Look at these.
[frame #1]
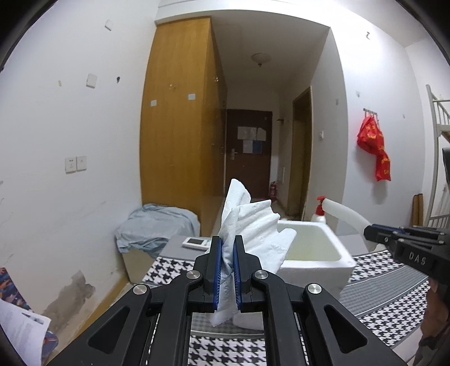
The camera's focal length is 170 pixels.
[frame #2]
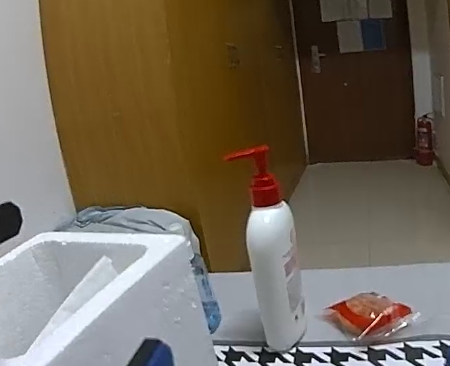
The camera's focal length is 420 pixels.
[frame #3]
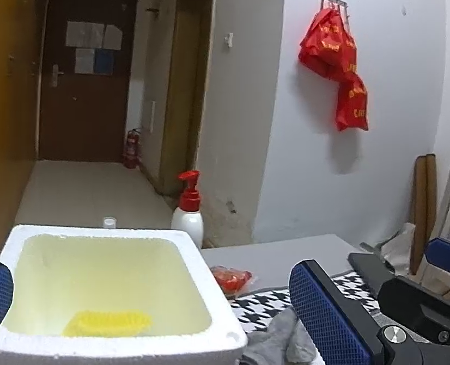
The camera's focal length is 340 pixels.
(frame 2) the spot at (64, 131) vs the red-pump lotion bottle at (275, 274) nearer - The red-pump lotion bottle at (275, 274)
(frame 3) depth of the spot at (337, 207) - 187 centimetres
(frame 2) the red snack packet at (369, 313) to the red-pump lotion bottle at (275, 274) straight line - 11 centimetres
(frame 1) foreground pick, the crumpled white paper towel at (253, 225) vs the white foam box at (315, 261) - The crumpled white paper towel
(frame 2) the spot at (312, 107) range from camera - 380 centimetres
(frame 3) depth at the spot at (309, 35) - 140 centimetres
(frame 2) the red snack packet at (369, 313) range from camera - 38 centimetres
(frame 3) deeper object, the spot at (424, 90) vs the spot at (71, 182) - The spot at (71, 182)
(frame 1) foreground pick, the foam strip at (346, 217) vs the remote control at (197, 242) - The foam strip
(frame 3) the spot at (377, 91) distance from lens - 177 centimetres
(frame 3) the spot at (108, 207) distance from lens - 260 centimetres
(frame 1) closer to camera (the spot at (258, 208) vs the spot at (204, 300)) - The spot at (204, 300)
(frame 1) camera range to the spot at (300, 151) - 266 centimetres
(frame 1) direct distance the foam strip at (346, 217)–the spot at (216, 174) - 247 centimetres
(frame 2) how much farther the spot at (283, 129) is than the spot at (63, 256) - 275 centimetres
